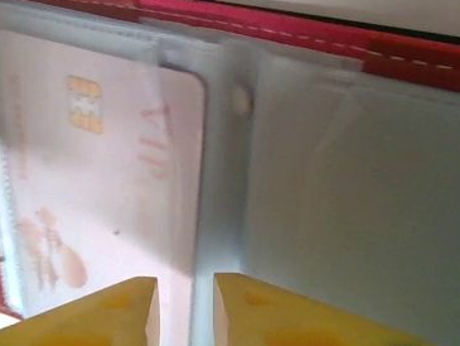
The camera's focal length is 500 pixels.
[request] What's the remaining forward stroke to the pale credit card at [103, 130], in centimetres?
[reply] 2.2 centimetres in the pointing direction.
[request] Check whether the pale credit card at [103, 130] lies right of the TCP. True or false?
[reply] false
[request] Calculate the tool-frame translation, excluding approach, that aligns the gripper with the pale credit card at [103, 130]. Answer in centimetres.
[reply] The gripper should go 1.7 centimetres to the left and 2.5 centimetres up.
